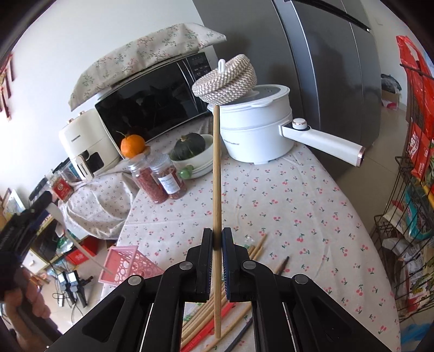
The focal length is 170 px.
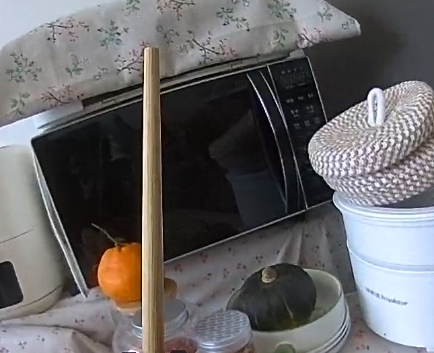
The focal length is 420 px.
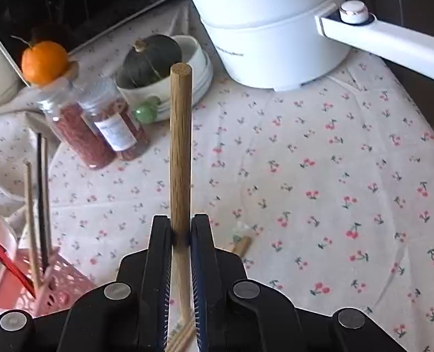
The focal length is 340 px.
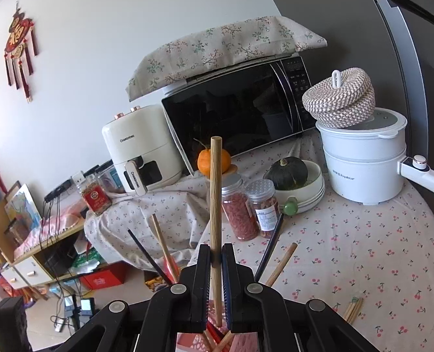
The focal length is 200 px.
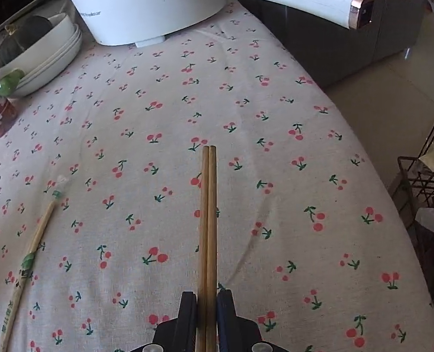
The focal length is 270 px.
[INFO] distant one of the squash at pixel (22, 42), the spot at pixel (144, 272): the squash at pixel (22, 42)
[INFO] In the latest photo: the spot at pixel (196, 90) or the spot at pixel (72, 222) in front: the spot at pixel (72, 222)
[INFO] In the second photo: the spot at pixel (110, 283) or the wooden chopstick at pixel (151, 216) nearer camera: the wooden chopstick at pixel (151, 216)
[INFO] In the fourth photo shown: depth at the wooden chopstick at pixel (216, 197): 11.2 cm
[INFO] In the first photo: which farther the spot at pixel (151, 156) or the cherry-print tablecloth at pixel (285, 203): the spot at pixel (151, 156)
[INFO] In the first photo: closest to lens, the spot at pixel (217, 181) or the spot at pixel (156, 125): the spot at pixel (217, 181)
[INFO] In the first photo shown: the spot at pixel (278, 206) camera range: 33.2 cm
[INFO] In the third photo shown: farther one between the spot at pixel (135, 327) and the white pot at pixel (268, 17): the white pot at pixel (268, 17)
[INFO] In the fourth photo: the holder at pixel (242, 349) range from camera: 16.5 cm
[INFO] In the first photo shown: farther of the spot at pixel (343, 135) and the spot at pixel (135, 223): the spot at pixel (343, 135)
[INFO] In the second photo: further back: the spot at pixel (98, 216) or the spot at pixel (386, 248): the spot at pixel (98, 216)
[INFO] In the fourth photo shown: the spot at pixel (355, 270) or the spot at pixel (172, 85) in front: the spot at pixel (355, 270)
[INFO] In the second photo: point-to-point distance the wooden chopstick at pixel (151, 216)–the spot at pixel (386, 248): 34.6 cm
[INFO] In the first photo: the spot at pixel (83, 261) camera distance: 79.5 cm
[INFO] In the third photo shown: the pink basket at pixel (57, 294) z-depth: 27.5 cm
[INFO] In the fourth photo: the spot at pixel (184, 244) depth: 69.3 cm
